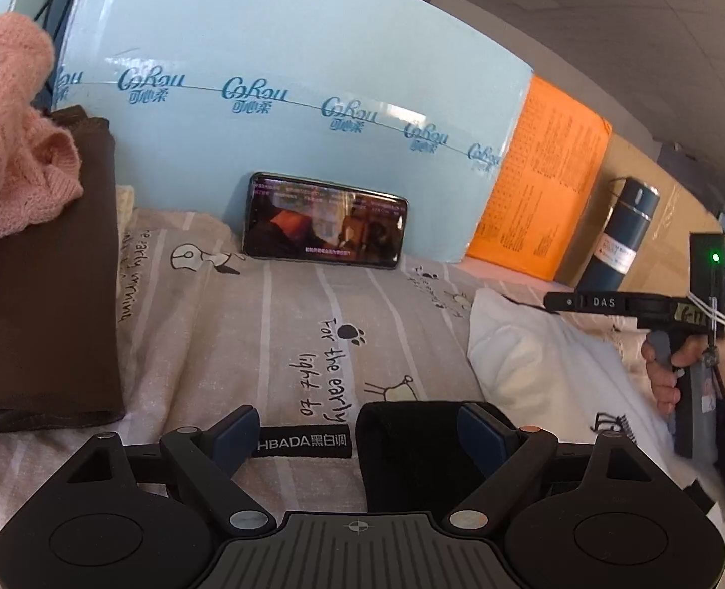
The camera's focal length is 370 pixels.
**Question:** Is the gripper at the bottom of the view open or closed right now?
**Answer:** It is open.

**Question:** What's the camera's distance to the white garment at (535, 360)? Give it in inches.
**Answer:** 9.0 in

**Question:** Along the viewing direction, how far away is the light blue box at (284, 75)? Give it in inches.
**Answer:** 10.4 in

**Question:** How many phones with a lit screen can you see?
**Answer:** There is one phone with a lit screen.

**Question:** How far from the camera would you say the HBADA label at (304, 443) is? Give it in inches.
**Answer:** 5.9 in

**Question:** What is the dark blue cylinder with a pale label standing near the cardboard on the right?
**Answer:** It looks like a bottle or flask.

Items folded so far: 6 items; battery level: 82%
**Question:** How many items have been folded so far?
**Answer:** 6 items

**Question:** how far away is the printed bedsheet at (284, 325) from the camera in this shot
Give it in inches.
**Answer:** 8.8 in

